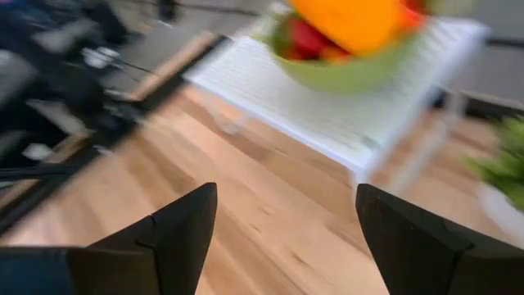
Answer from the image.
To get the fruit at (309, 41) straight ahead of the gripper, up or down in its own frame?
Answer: up
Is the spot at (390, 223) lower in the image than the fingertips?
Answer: yes
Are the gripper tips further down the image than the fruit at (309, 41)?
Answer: yes
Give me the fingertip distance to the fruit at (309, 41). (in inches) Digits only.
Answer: 6.4
